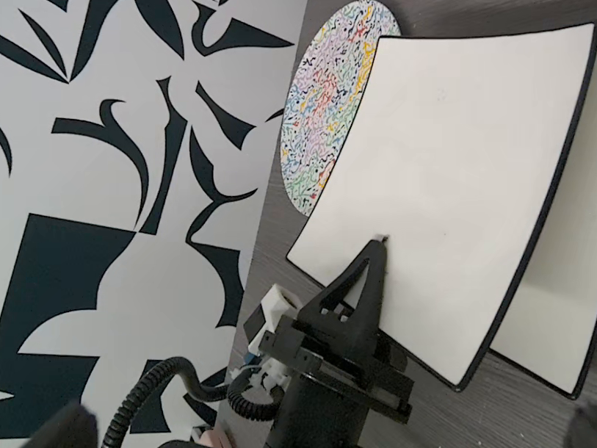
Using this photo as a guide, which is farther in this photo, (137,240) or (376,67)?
(137,240)

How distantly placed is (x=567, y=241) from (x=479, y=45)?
145 millimetres

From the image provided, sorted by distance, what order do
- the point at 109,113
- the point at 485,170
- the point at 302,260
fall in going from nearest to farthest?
the point at 485,170 → the point at 302,260 → the point at 109,113

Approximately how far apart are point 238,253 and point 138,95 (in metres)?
0.270

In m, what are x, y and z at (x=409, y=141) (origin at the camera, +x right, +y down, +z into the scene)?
(0.090, -0.064, 0.390)

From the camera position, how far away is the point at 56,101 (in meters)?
0.650

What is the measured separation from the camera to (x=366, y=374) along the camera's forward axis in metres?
0.334

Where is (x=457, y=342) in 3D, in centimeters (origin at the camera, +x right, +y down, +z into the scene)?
(9.5, 6.4, 29.7)

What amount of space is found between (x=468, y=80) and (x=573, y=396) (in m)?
0.204

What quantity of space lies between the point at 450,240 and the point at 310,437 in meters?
0.146

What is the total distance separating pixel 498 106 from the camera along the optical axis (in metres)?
0.323

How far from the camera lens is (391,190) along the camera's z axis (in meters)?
0.392

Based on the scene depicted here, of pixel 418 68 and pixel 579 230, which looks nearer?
pixel 579 230

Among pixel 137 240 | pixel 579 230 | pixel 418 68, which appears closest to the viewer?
pixel 579 230

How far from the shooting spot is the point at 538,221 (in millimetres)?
290

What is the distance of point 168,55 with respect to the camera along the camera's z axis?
70.7 centimetres

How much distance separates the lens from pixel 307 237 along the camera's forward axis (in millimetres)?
454

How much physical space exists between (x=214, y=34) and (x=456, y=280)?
56.3cm

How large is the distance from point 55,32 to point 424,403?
597 mm

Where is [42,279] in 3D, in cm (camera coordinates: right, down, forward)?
(-32.4, 6.0, 67.9)

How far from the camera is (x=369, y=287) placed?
35.5cm

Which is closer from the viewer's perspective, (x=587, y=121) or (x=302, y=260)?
(x=587, y=121)

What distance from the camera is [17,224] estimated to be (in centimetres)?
65.5
